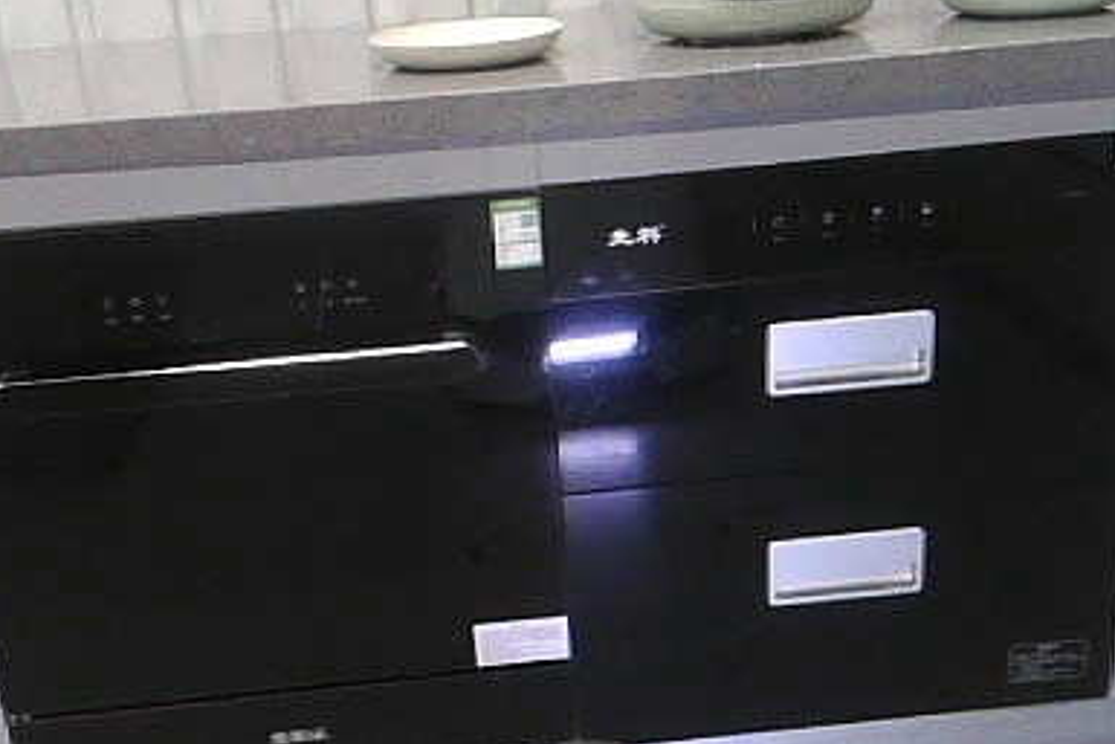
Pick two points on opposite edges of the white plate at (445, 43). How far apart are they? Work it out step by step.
Real size ≈ 17.6 cm
Edge pixels: (372, 43), (551, 43)
Apparent size = 551 - 372 = 179 px
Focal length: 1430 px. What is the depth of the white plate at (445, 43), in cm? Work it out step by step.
Distance = focal length * real size / apparent size = 1430 * 17.6 / 179 = 140.6 cm
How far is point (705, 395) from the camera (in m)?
1.397
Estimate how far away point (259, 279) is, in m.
1.312
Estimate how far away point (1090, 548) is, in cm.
150.4
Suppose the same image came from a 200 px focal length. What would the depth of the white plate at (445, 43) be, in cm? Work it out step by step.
Distance = focal length * real size / apparent size = 200 * 17.6 / 179 = 19.7 cm
